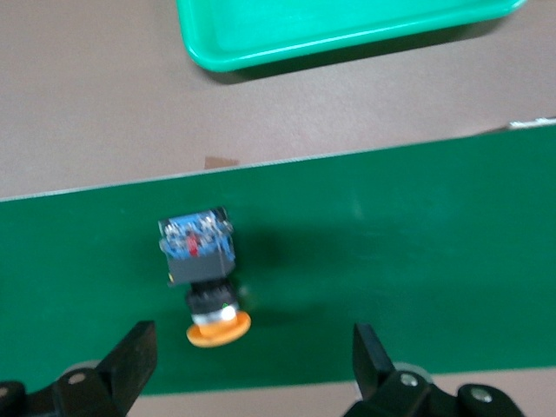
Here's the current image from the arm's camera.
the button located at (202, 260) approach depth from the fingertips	0.9in
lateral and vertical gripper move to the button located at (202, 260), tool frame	left 1.2in, then up 1.2in
